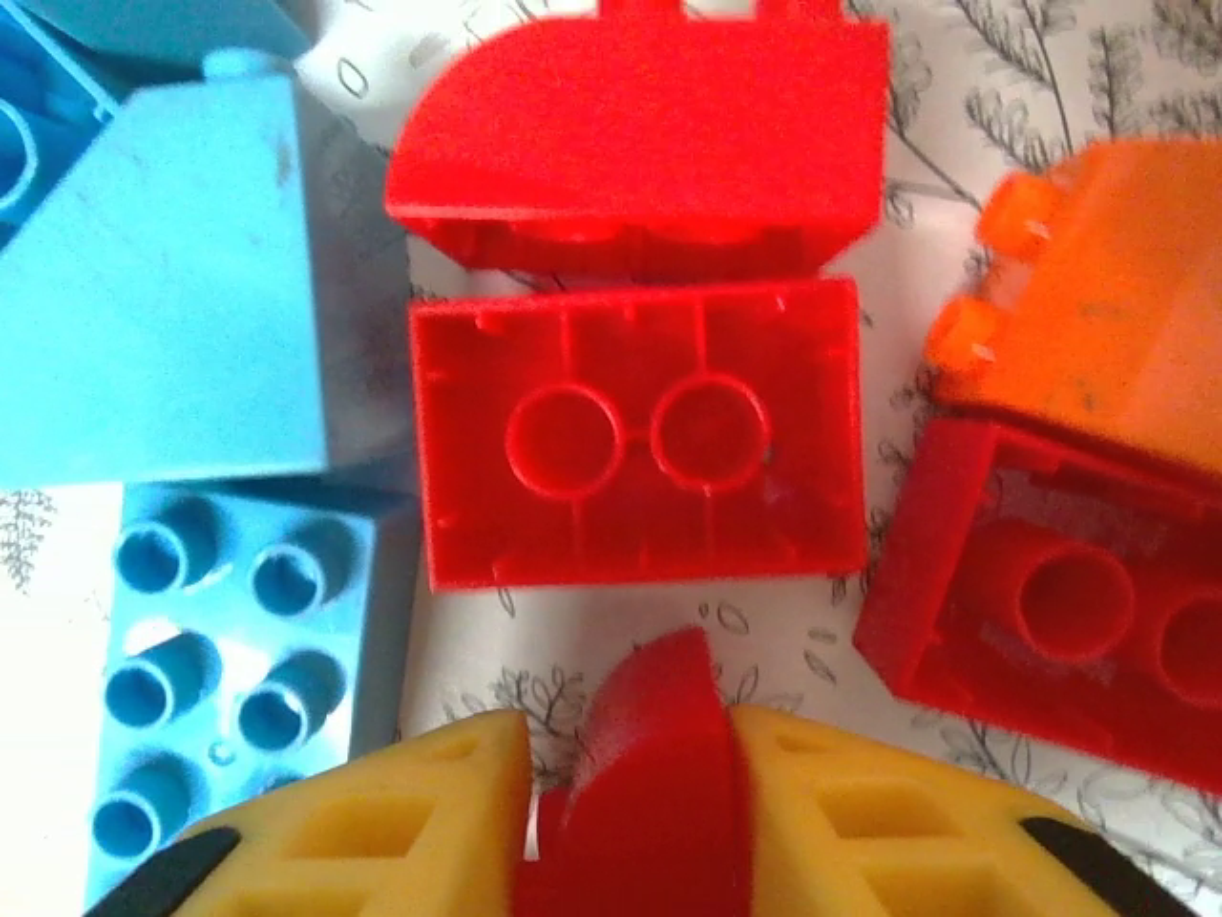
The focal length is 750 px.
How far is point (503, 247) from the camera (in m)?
0.085
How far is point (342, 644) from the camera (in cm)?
8.8
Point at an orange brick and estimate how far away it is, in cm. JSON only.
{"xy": [1108, 325], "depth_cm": 7.7}
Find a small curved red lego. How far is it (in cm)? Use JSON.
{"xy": [642, 774], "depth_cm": 7.5}
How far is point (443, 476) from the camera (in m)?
0.081
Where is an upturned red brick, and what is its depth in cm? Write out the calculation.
Pixel: (640, 430)
Edge pixels: (418, 445), (862, 425)
Size in the image = √((862 − 418)² + (445 − 425)²) = 444 px
True size ≈ 4.7 cm
Depth = focal length × true size ÷ size in the image = 750 × 4.7 ÷ 444 = 7.9 cm
